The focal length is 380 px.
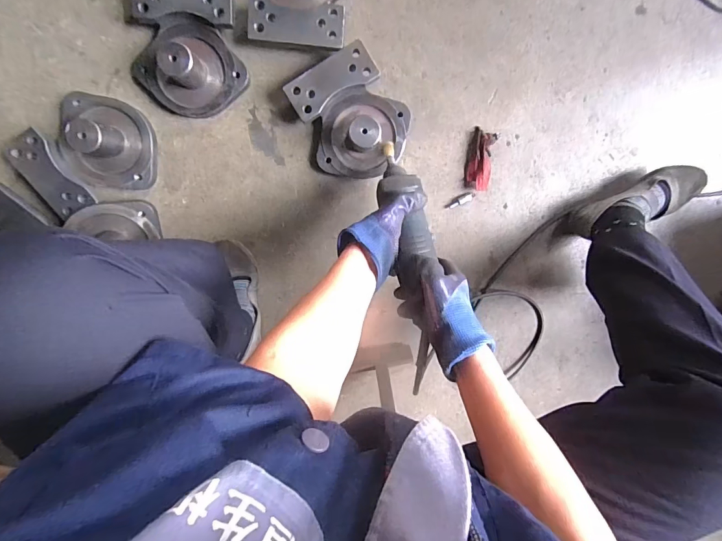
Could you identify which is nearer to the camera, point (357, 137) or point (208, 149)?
point (357, 137)

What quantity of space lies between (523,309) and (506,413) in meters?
0.383

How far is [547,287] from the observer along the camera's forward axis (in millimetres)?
689

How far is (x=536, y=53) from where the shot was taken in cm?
63.0

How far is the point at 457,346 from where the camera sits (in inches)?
15.11

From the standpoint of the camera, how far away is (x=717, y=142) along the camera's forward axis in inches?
25.74

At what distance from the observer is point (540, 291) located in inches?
27.28

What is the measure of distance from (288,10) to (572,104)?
0.495 meters

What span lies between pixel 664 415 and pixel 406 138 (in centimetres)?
50.7

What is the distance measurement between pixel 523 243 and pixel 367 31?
0.456 metres

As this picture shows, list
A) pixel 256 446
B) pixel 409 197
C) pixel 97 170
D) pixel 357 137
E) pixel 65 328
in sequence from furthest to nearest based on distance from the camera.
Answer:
pixel 97 170, pixel 357 137, pixel 409 197, pixel 65 328, pixel 256 446

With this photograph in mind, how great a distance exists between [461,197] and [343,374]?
41.9 cm

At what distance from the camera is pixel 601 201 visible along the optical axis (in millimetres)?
629

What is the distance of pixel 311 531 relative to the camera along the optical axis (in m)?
0.173

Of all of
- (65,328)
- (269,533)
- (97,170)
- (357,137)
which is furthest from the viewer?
(97,170)

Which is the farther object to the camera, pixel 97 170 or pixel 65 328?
pixel 97 170

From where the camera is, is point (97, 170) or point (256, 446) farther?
point (97, 170)

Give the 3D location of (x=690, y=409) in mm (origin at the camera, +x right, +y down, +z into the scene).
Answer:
(307, 128, 346)

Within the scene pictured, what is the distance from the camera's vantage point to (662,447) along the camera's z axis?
1.160 feet

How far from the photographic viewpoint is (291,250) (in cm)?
67.9

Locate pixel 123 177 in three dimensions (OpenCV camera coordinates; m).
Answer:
(-0.381, -0.151, 0.630)

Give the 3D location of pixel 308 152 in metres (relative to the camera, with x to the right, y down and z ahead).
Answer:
(-0.089, -0.203, 0.650)

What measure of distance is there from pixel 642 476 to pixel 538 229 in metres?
0.425
